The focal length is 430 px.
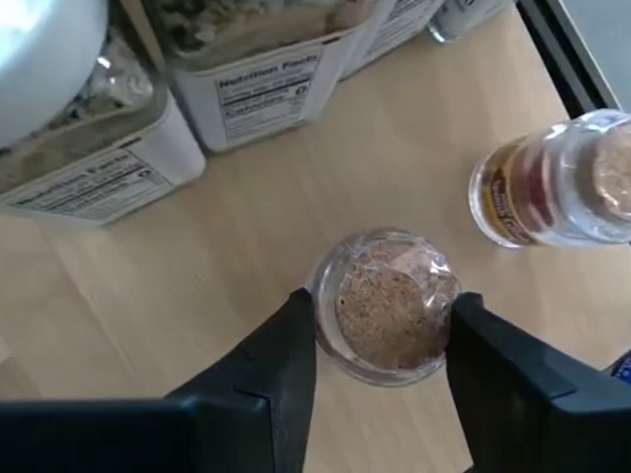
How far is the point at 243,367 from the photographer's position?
0.07 meters

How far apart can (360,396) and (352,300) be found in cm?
7.9

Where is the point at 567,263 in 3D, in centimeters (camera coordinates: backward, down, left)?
(-17.3, 1.1, -10.5)

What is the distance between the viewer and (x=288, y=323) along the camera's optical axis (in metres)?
0.09

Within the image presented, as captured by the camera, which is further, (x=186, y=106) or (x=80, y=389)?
(x=80, y=389)

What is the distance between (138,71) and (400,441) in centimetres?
15.0

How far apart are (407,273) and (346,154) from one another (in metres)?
0.08

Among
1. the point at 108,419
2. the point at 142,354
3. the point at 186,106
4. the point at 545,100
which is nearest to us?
the point at 108,419

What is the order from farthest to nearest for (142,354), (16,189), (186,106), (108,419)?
(142,354)
(186,106)
(16,189)
(108,419)

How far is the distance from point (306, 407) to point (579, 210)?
0.295 feet

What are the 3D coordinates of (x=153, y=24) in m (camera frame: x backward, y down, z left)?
(-0.073, -0.035, 0.027)

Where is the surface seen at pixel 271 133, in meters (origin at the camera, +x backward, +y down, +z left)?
(-0.147, -0.035, 0.015)

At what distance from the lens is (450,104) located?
0.17 m

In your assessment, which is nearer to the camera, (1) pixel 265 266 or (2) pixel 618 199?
(2) pixel 618 199

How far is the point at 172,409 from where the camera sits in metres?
0.04

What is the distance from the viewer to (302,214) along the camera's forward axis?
15.7 cm

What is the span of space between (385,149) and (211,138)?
6.7 centimetres

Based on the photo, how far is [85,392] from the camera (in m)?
0.19

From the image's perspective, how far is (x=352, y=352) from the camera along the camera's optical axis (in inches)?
3.71

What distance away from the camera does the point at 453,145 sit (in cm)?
16.7

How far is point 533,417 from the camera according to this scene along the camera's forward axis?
0.199ft

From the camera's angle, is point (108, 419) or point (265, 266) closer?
point (108, 419)
